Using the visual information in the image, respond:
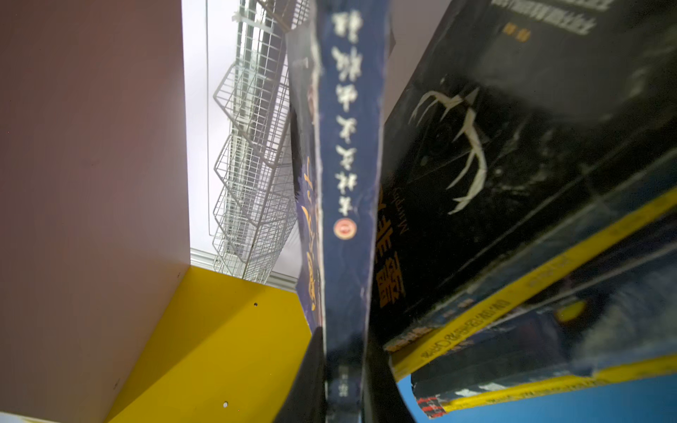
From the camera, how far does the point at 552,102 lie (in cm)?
8.1

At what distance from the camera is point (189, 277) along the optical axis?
15.49 inches

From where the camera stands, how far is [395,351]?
5.48 inches

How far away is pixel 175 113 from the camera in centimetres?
22.6

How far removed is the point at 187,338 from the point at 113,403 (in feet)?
0.29

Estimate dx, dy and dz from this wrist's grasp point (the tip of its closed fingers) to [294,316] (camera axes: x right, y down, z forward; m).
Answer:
(-0.083, 0.139, 0.334)

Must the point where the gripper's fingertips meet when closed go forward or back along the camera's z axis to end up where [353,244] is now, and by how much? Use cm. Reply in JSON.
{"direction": "back", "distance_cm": 3.8}

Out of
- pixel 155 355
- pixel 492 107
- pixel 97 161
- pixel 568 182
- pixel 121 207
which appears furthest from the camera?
pixel 155 355

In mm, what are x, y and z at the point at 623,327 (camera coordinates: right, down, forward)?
(95, 39, 80)

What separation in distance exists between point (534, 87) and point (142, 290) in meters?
0.37

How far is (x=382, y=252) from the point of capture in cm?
16.1

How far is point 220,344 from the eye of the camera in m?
0.36

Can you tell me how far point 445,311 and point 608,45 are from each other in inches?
3.94

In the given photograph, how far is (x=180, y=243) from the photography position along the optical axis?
33.1 centimetres

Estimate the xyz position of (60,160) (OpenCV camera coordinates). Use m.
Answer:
(-0.152, -0.022, 0.128)

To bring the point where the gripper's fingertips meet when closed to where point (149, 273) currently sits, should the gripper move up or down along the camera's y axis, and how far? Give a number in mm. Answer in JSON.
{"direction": "down", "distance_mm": 22}

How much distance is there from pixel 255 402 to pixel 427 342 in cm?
33.3

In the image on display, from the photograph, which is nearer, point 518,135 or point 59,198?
point 518,135

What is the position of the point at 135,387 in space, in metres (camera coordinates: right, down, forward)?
(-0.257, 0.214, 0.295)

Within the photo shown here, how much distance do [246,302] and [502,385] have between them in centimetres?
38.9

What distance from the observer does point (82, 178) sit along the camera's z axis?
0.476ft

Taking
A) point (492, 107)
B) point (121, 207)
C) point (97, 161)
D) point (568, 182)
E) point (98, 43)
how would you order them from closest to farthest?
point (568, 182) → point (492, 107) → point (98, 43) → point (97, 161) → point (121, 207)

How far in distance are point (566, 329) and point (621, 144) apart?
71 millimetres

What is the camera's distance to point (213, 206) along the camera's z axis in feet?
1.74

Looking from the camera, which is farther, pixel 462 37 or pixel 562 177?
pixel 462 37

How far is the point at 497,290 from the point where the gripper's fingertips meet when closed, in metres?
0.06

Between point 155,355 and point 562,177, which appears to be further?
point 155,355
